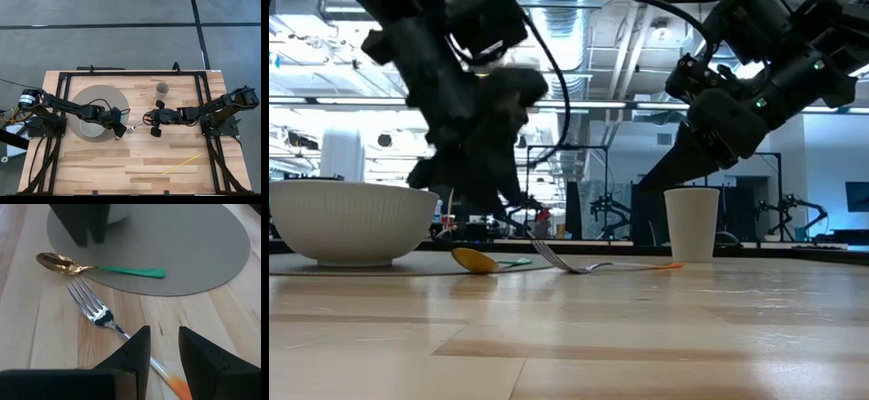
(1) Horizontal alignment with the spoon at (x=96, y=266) requires moving which way, left or right?
Solution: left
(2) How far left/right must the TCP travel to sit in line with the fork at (x=96, y=310)? In millimetres, please. Roughly is fine.
Solution: left 73
(3) Along the gripper's pointing direction, how far is the fingertip plane from the fork at (x=96, y=310)? In millimetres, please. Roughly is fine. Number only.
Solution: 101
